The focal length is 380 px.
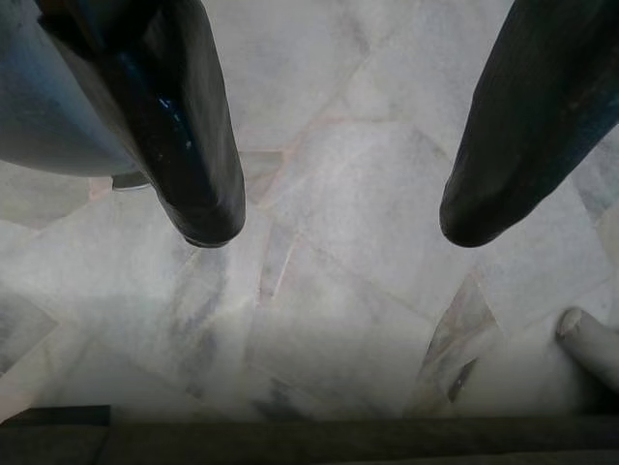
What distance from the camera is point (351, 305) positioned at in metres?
0.69

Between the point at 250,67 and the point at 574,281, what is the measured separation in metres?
0.77

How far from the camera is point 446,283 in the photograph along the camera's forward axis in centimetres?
72.7

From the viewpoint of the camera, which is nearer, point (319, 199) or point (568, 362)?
point (319, 199)

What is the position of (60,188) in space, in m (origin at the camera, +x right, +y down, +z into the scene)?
(-0.378, -0.072, 0.567)

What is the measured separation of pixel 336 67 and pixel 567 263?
2.027 ft

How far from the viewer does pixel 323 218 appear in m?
0.66

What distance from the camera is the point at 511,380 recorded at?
78.6 centimetres

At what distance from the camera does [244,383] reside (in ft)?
2.14

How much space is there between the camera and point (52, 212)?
567 millimetres

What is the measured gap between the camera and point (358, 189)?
67.1 centimetres

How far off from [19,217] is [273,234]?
377 millimetres

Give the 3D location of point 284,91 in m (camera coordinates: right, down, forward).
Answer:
(-0.046, -0.238, 0.630)

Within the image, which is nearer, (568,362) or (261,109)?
(261,109)

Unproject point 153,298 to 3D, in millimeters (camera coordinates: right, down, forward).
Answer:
(-255, 100, 609)

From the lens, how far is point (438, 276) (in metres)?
0.72

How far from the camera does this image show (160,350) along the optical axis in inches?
24.32

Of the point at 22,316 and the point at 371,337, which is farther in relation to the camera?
the point at 371,337

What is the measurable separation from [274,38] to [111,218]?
38.5cm

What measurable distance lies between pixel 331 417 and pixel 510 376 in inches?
15.21

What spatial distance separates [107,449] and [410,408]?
520 mm
